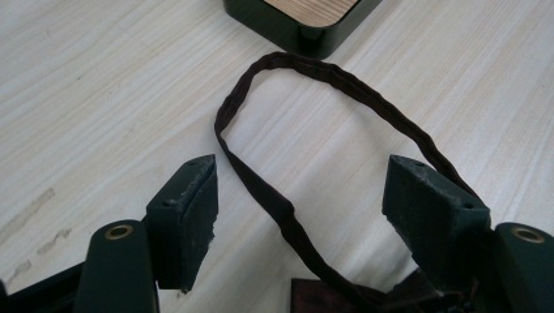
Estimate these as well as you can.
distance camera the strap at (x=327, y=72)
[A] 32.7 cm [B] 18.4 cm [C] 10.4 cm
B
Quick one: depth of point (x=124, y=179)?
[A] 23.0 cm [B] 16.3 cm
B
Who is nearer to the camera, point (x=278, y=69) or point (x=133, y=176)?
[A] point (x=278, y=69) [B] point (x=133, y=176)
B
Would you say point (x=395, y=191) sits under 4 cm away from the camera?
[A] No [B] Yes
A
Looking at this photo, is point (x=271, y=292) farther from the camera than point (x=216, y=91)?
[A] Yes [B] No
B
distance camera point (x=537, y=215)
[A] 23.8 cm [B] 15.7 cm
B
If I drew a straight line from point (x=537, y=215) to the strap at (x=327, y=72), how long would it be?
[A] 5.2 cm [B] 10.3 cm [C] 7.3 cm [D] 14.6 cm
D
